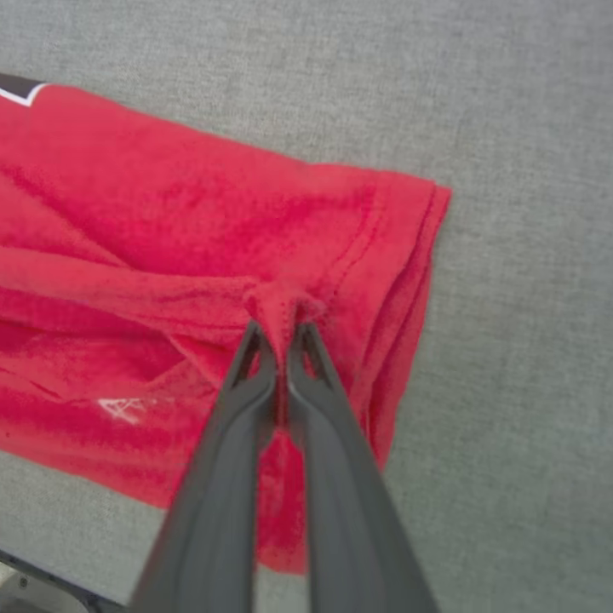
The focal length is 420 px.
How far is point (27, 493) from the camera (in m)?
0.16
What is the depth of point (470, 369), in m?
0.13
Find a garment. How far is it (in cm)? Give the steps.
Pixel: (20, 248)
Edge pixels: (7, 451), (99, 97)
Apparent size = sqrt((99 - 7)**2 + (451 - 97)**2) = 366 px
Physical size ~ 13.5 cm
Distance from the camera = focal length * physical size / apparent size = 420 * 13.5 / 366 = 15.5 cm
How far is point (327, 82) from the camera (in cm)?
14.7
